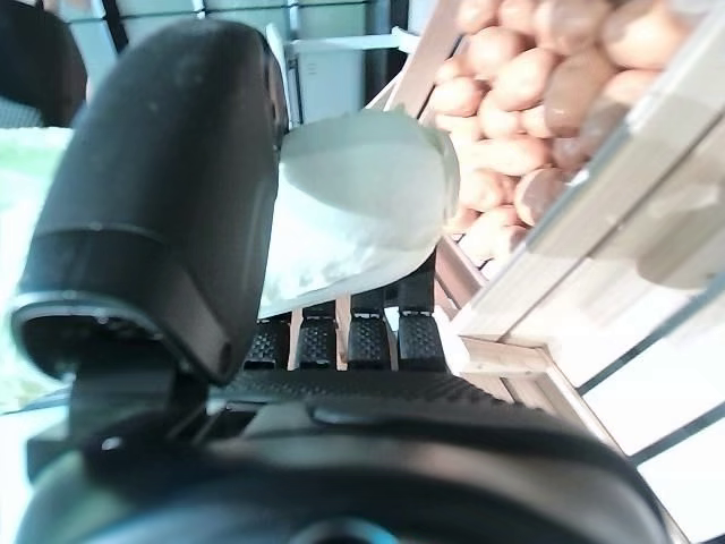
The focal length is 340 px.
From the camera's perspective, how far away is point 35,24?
0.584 feet

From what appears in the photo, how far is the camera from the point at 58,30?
184 mm

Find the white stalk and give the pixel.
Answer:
[363,204]

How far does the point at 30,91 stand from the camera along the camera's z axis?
0.586 feet

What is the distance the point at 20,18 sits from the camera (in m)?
0.176
